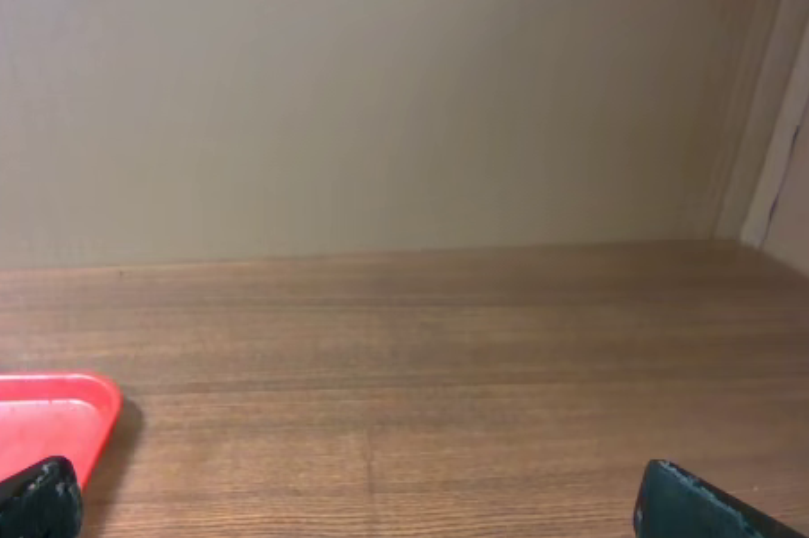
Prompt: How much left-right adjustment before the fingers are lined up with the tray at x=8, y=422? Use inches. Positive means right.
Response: -9.2

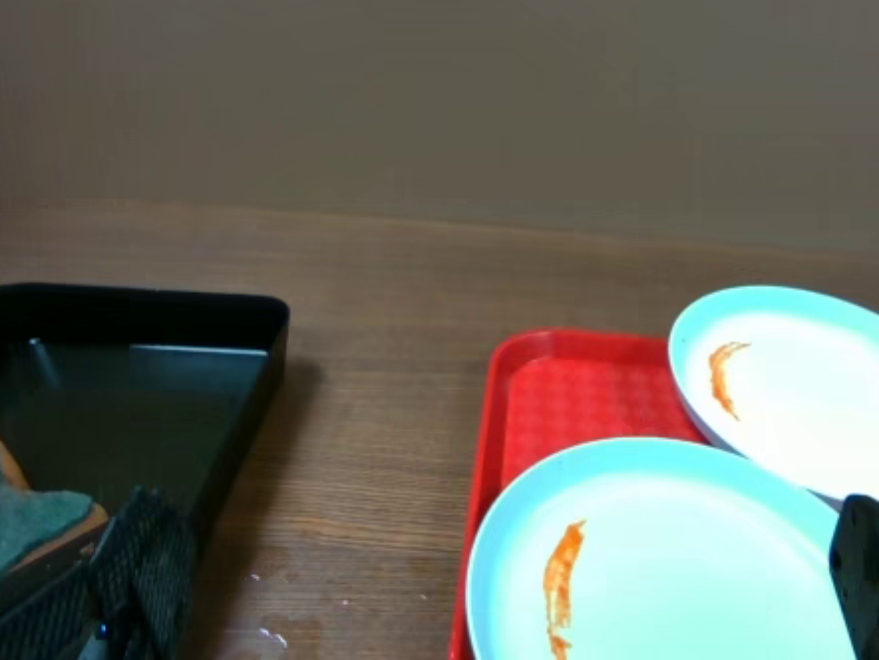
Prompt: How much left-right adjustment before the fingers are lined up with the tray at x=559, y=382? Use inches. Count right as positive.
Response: +1.2

